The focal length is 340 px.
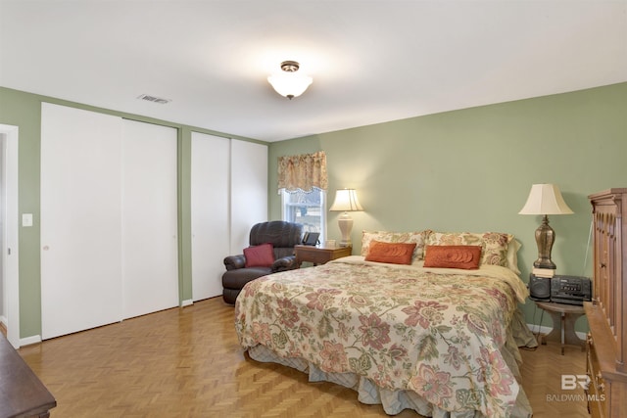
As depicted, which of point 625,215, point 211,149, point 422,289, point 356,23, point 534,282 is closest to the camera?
point 625,215

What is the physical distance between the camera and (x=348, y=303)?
2.36 metres

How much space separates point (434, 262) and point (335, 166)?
7.06 feet

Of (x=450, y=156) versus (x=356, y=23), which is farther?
(x=450, y=156)

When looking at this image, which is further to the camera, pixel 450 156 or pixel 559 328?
pixel 450 156

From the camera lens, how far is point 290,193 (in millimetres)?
5664

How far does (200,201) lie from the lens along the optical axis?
15.9 feet

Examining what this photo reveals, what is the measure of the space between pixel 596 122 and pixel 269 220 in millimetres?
4403

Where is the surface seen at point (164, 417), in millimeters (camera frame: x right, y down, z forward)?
(-924, 1291, 2113)

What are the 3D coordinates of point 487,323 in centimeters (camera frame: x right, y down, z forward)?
(103, 68, 202)

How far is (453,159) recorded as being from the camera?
3998 millimetres

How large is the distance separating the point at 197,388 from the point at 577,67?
12.7 feet

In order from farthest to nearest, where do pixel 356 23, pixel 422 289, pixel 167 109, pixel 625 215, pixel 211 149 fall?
1. pixel 211 149
2. pixel 167 109
3. pixel 422 289
4. pixel 356 23
5. pixel 625 215

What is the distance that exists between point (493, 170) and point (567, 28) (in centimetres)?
176

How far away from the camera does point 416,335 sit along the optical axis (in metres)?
2.04

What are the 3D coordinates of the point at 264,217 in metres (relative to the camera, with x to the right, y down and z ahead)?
(-0.83, 0.15, 5.75)

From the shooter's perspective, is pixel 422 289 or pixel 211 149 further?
pixel 211 149

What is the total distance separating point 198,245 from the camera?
4.80 metres

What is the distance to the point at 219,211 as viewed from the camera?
5090 mm

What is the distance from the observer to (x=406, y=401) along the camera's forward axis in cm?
216

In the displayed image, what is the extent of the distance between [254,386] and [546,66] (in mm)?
3363

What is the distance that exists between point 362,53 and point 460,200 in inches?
87.7

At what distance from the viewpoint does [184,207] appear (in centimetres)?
461
